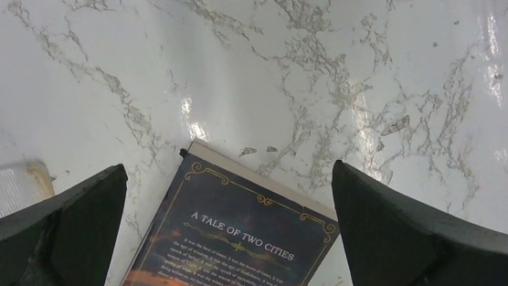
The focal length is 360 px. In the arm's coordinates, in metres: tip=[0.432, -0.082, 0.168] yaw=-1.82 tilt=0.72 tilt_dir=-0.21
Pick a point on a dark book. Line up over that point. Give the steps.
Dark book: at (236, 244)
Going straight down, the gripper lands at: (236, 120)
Gap right in the picture ≈ 0.000 m
Gap up in the picture ≈ -0.102 m
Picture right, in the arm's axes = (cos(yaw), sin(yaw)) = (cos(-1.82), sin(-1.82)) = (-0.247, -0.969)
Picture up, in the arm's axes = (-sin(yaw), cos(yaw)) = (0.969, -0.247)
Move = gap right * picture right + gap up * picture up = 0.000 * (-0.247, -0.969) + (-0.102) * (0.969, -0.247) = (-0.099, 0.025) m
Target = tip + move = (0.432, -0.082) + (-0.099, 0.025) = (0.333, -0.057) m
Length of the move = sqrt((-0.099)^2 + 0.025^2) = 0.102 m
Lined up before moving (within 0.02 m)? 0.102 >= 0.02, so no
